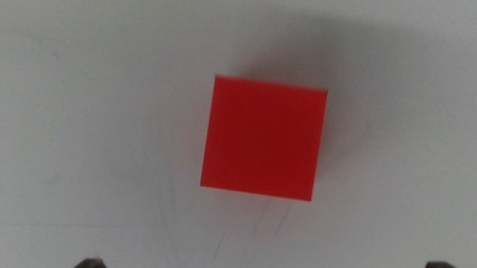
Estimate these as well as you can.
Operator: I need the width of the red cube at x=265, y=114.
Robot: Roughly 1.9 inches.
